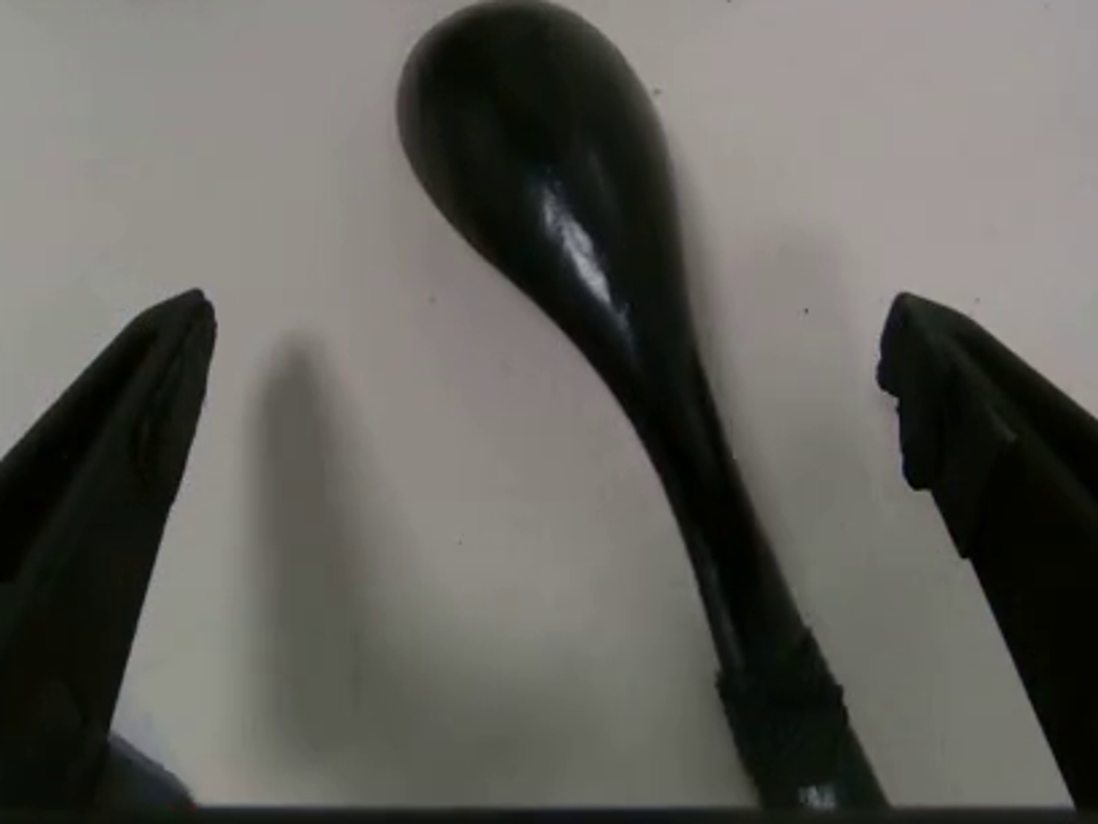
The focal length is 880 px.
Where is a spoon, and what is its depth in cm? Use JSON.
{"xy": [562, 178], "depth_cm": 12.8}
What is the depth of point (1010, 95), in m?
0.159
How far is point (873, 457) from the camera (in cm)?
14.5
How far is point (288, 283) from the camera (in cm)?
15.3
